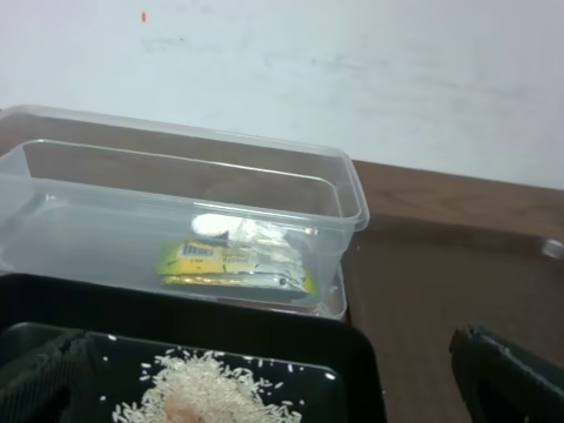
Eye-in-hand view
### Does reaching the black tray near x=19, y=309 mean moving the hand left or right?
left

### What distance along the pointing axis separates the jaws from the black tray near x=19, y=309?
145 mm

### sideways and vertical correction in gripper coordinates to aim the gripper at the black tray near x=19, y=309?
left: 184 mm, down: 113 mm

